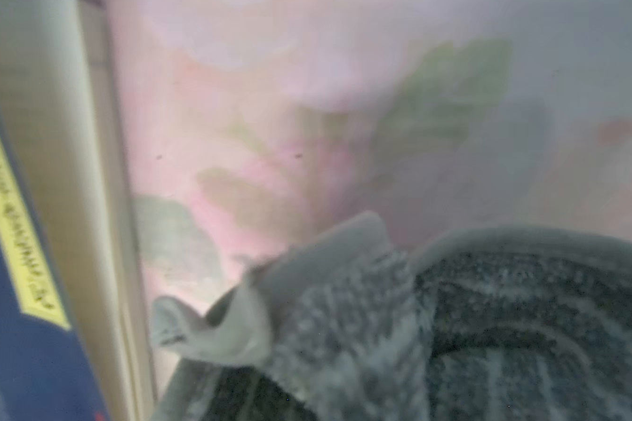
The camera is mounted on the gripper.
In the camera's view, which way, left or right, should the book be pushed to move it away from the gripper?
a) right
b) left
b) left
Pushing the book leftward: does that bring it nearer the image centre?
a) yes
b) no
b) no
